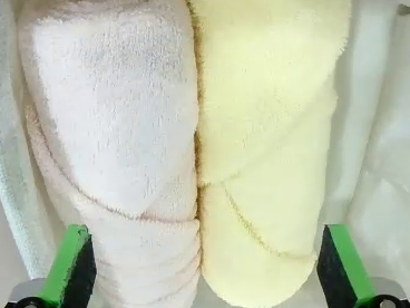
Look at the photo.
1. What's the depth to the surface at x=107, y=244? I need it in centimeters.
19.5
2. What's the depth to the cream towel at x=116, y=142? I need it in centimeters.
15.8
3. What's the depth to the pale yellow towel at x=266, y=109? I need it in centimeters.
16.6
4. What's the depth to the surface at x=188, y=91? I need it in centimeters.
16.2
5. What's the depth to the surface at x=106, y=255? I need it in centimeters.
20.2
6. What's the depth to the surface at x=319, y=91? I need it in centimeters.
16.6
